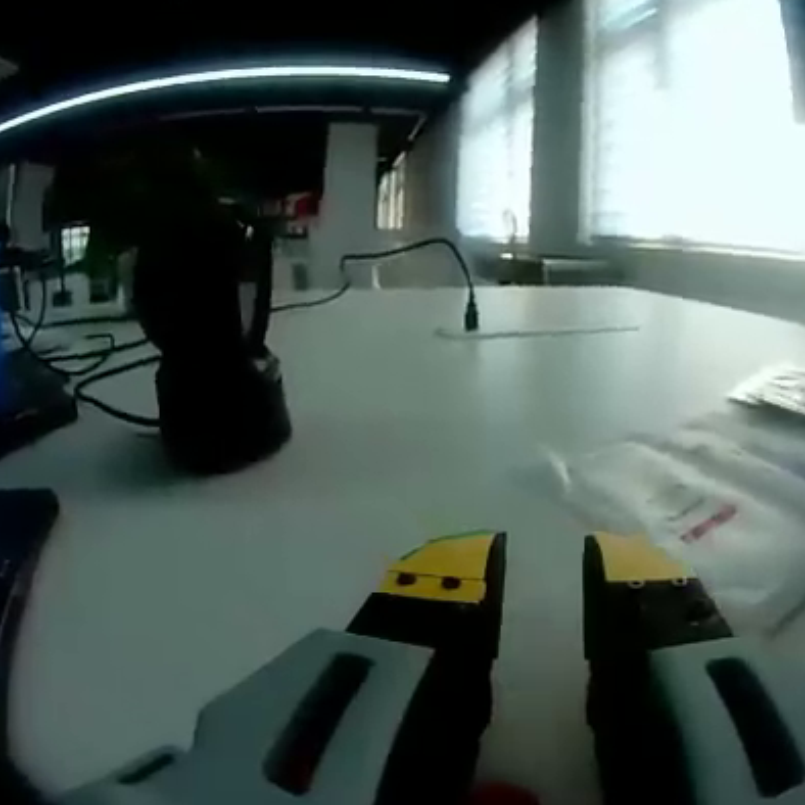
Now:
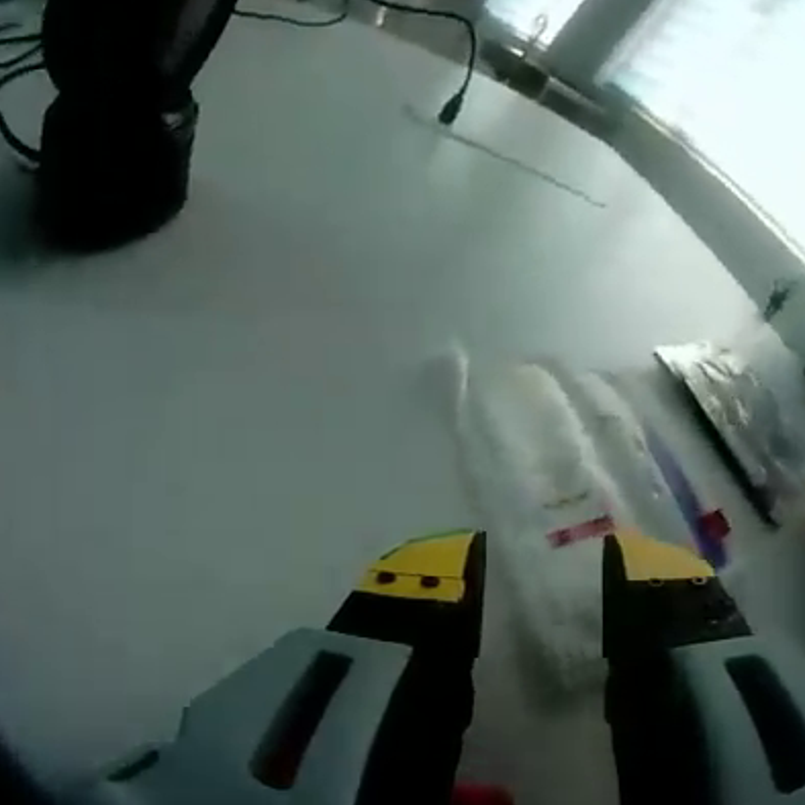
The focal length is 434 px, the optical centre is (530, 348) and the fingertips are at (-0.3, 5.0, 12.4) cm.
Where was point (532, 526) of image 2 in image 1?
[660, 534]
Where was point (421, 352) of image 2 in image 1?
[519, 467]
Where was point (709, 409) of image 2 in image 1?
[796, 406]
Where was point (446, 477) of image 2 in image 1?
[570, 526]
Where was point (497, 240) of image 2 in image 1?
[554, 384]
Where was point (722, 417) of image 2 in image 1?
out of view
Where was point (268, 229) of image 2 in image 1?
[367, 434]
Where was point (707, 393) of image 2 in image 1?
[789, 397]
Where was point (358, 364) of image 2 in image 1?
[471, 486]
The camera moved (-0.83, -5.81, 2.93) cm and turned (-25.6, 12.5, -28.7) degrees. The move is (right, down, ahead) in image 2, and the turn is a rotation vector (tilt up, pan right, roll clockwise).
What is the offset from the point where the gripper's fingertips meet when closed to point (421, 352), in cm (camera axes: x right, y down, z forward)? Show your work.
In image 1: (519, 467)
Lens distortion: small
With the camera's turn undone = (519, 467) rotated by (25.6, -12.5, 28.7) degrees = (417, 233)
Disparity in y = 233 − 352 = -119 px
Pixels from centre = 233 − 348 = -115 px
Depth = (focal length × move down − pixels from centre × move ahead) ÷ disparity = (434 × (-5.81) − (-115) × 2.93) ÷ (-119) = (-2521.54 − (-336.95)) ÷ (-119) = -2184.59 ÷ (-119) = 18.4 cm
Right of the camera = (x − centre x) × depth ÷ focal length = (421 − 530) × 18.4 ÷ 434 = -4.6 cm
Down from the camera = (y − centre y) × depth ÷ focal length = (352 − 348) × 18.4 ÷ 434 = 0.2 cm
From the fingertips = (right, down, depth) − fingertips = (-4.6, 0.2, 18.4) − (-0.3, 5.0, 12.4) = (-4.3, -4.8, 6.0) cm
Between the fingers? no
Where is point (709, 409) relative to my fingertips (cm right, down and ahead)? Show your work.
In image 1: (796, 406)
Lens distortion: too large to triangulate
Estimated depth ≈ 29.5 cm
Right of the camera ≈ 13.1 cm
Down from the camera ≈ 4.5 cm
From the fingertips = (right, down, depth) − fingertips = (13.1, 4.5, 29.5) − (-0.3, 5.0, 12.4) = (13.4, -0.5, 17.1) cm
Between the fingers? no
